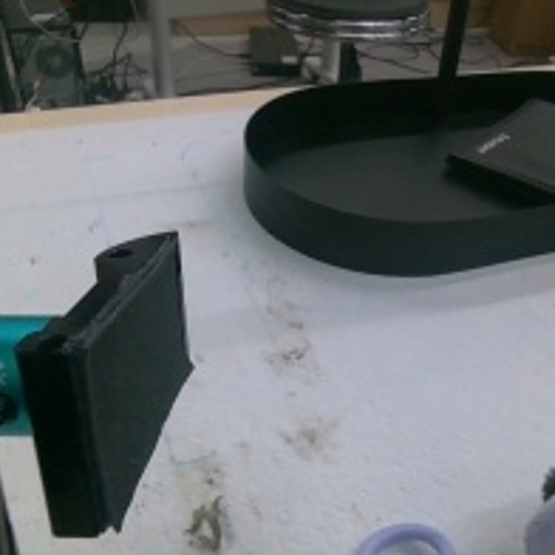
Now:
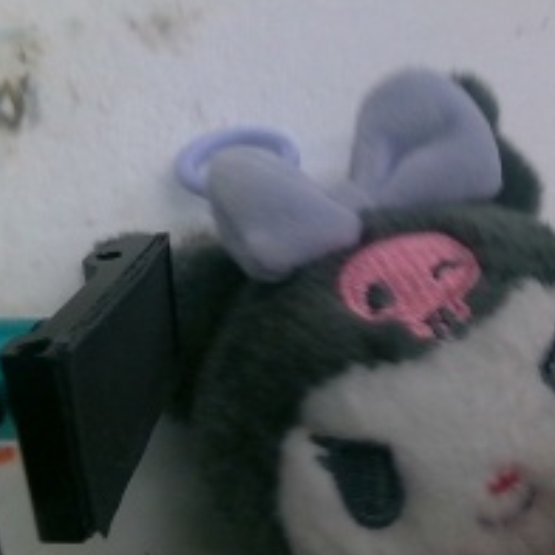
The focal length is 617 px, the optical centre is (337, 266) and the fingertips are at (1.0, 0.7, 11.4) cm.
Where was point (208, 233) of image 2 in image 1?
out of view
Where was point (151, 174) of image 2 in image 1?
out of view
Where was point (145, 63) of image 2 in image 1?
[305, 473]
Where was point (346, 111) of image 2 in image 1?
[473, 497]
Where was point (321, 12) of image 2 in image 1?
[427, 405]
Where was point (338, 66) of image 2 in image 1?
[453, 453]
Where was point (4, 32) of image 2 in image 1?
[192, 461]
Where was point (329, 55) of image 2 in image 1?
[444, 443]
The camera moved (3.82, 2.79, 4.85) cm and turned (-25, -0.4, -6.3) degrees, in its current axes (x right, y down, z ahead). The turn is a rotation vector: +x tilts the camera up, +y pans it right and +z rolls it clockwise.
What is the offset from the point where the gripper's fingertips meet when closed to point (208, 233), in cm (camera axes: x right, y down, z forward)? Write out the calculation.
Match in image 1: out of view, so can't triangulate
Depth ≈ 13.9 cm
Right of the camera = (x − centre x) × depth ÷ focal length = (208 − 337) × 13.9 ÷ 617 = -2.9 cm
Down from the camera = (y − centre y) × depth ÷ focal length = (233 − 266) × 13.9 ÷ 617 = -0.7 cm
Offset = (right, down, depth) − fingertips = (-2.9, -0.7, 13.9) − (1.0, 0.7, 11.4) = (-3.9, -1.4, 2.5) cm
If I closed now, would that point be between the fingertips? no
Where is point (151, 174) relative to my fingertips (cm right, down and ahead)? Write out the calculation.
Match in image 1: out of view, so can't triangulate
Depth ≈ 14.4 cm
Right of the camera = (x − centre x) × depth ÷ focal length = (151 − 337) × 14.4 ÷ 617 = -4.3 cm
Down from the camera = (y − centre y) × depth ÷ focal length = (174 − 266) × 14.4 ÷ 617 = -2.1 cm
Offset = (right, down, depth) − fingertips = (-4.3, -2.1, 14.4) − (1.0, 0.7, 11.4) = (-5.3, -2.8, 3.0) cm
If I closed now, would that point be between the fingertips? no
